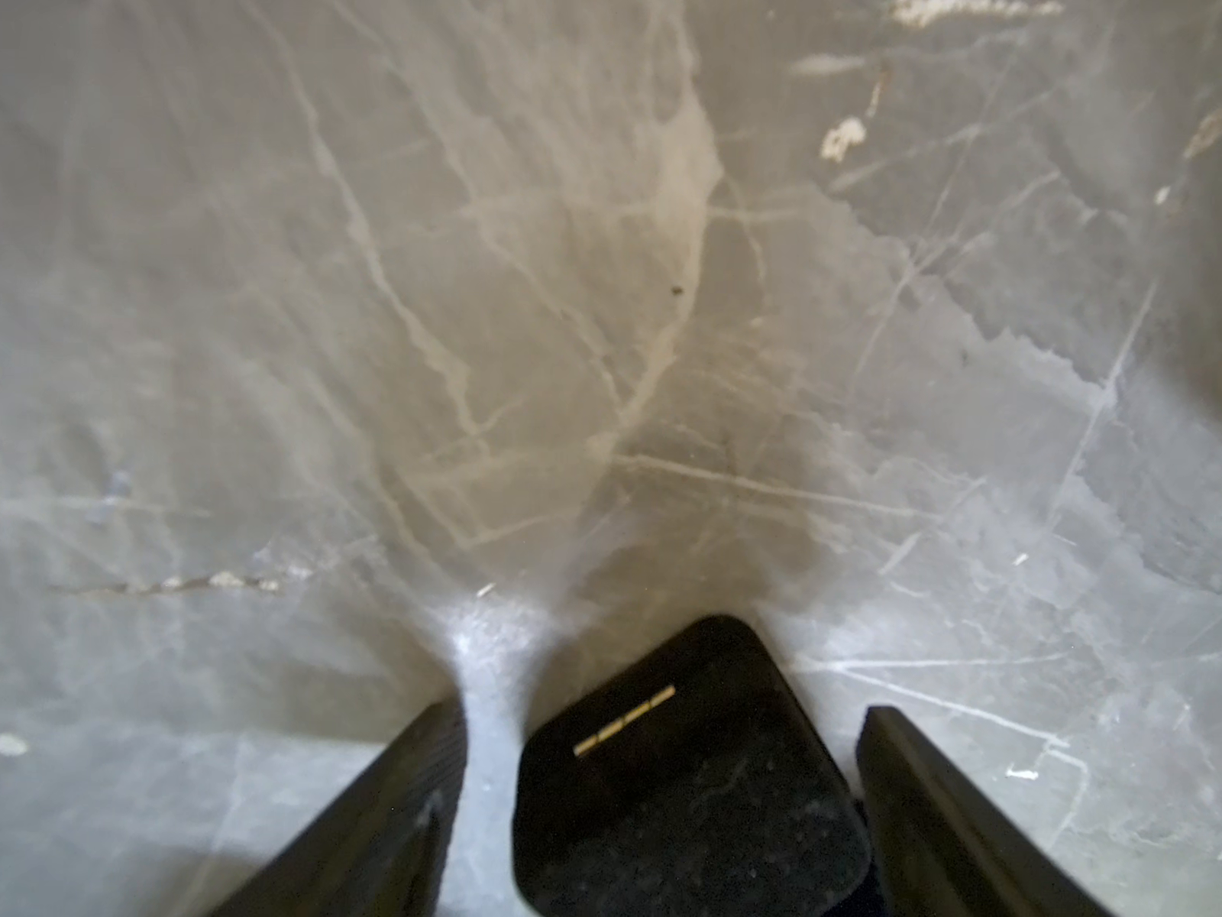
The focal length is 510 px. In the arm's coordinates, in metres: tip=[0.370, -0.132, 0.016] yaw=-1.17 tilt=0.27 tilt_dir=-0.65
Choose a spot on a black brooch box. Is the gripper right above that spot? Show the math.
Black brooch box: at (677, 777)
Where the gripper would land: (654, 734)
Error right in the picture ≈ 0.001 m
Error up in the picture ≈ 0.001 m
Picture right, in the arm's axes = (cos(yaw), sin(yaw)) = (cos(-1.17), sin(-1.17)) = (0.390, -0.921)
Picture up, in the arm's axes = (-sin(yaw), cos(yaw)) = (0.921, 0.390)
Move = error right · picture right + error up · picture up = 0.001 · (0.390, -0.921) + 0.001 · (0.921, 0.390) = (0.001, -0.001) m
Target = tip + move = (0.370, -0.132) + (0.001, -0.001) = (0.371, -0.133) m
Distance to move = √(0.001² + (-0.001)²) = 0.001 m
Lined up (within 0.02 m)? 0.001 < 0.02, so yes
